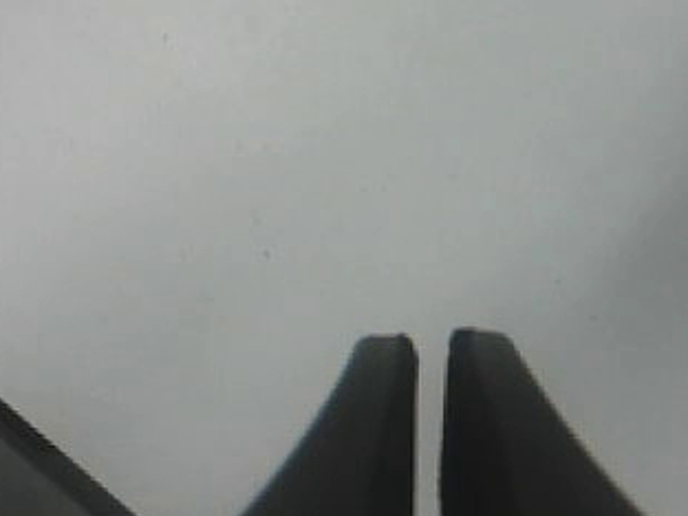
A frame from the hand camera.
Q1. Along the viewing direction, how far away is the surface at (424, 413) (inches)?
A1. Maybe 9.9 in.

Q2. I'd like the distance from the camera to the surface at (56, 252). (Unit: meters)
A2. It's about 0.262 m away.

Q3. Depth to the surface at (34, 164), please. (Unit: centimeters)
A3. Looks like 25.8 cm.

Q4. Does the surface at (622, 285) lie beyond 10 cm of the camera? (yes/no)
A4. Yes.

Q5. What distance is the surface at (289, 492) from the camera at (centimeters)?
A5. Approximately 8.7 cm.

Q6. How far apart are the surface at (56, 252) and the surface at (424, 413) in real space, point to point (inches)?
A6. Close to 3.6 in.

